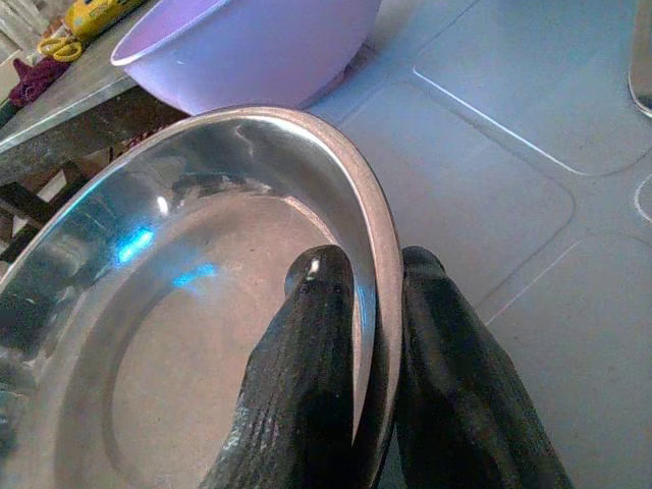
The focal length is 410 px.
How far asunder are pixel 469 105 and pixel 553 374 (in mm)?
109

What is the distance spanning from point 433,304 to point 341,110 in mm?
171

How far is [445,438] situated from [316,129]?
77 mm

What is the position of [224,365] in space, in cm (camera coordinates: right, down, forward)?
(-3.2, 4.1, 13.2)

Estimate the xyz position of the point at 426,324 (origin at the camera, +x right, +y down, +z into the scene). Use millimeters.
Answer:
(17, 14, 66)

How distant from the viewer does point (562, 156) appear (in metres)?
0.13

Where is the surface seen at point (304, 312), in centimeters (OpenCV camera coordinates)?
(-0.3, 1.2, 6.9)

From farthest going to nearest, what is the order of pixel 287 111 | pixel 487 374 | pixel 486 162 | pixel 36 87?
1. pixel 36 87
2. pixel 486 162
3. pixel 287 111
4. pixel 487 374

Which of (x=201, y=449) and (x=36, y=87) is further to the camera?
(x=36, y=87)

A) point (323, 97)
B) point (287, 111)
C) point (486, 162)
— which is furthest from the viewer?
point (323, 97)

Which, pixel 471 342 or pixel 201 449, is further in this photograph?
pixel 201 449

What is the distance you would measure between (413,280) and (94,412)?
0.14 m

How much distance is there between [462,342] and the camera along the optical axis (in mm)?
64

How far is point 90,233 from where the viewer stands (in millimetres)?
181

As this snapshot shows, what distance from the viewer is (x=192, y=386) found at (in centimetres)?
13.6

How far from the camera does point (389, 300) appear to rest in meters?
0.08

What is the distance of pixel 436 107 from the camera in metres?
0.17

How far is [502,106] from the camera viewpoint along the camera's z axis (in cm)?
15.2

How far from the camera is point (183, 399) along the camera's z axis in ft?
0.44

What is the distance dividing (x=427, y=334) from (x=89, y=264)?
16.7 centimetres

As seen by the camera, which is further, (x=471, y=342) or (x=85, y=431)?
(x=85, y=431)

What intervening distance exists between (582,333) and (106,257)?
0.18 m

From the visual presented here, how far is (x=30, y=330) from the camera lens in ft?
0.56
